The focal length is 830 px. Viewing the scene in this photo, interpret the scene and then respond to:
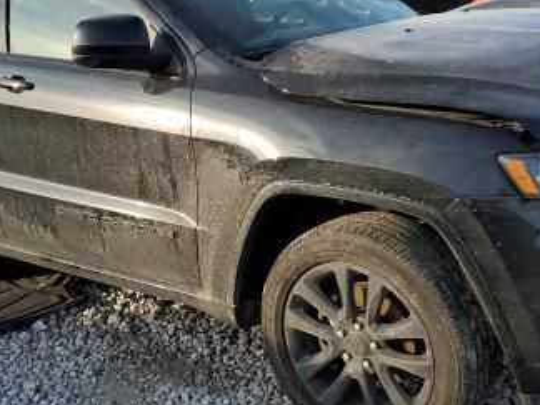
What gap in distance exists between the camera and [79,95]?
320cm

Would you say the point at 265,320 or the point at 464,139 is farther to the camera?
the point at 265,320

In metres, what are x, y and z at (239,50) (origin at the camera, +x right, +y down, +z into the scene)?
(-0.11, -0.54, 2.96)

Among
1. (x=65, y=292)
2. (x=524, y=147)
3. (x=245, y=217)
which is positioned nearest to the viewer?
(x=524, y=147)

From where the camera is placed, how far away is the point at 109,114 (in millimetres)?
3107

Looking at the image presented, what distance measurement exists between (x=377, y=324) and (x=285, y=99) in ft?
2.61

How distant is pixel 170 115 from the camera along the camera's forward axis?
2.96 metres

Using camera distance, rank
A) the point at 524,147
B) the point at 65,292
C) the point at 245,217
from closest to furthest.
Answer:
the point at 524,147, the point at 245,217, the point at 65,292

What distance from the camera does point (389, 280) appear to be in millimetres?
2591

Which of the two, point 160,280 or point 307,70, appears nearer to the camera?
point 307,70

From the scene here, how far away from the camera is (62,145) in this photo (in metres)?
3.29

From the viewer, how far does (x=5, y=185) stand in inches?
139

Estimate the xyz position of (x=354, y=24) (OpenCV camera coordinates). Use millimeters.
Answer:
(354, -751, 3467)

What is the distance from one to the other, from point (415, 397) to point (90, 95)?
1.61 m

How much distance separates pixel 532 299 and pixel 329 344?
740mm

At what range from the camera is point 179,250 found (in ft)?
10.1

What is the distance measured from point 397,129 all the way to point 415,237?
1.12 feet

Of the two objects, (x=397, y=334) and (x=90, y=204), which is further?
(x=90, y=204)

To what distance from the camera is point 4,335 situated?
3.89 meters

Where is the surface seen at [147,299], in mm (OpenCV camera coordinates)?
(-601, 474, 4126)

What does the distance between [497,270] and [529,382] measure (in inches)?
14.9

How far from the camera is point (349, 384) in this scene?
2.85 meters

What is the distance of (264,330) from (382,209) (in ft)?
2.18
